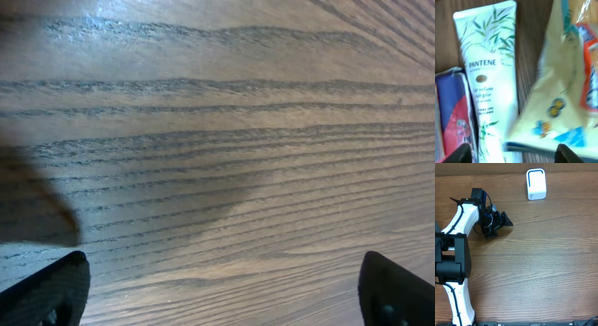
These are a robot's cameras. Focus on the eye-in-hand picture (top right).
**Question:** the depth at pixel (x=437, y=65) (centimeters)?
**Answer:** roughly 25.8 centimeters

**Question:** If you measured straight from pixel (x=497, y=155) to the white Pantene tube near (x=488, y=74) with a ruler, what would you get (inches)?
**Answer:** roughly 3.2 inches

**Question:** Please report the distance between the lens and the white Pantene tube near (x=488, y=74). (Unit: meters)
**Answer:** roughly 0.213 meters

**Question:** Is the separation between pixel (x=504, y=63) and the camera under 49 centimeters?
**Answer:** yes

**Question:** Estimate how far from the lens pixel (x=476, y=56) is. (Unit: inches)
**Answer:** roughly 8.6 inches

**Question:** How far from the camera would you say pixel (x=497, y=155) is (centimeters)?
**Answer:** roughly 20.7 centimeters

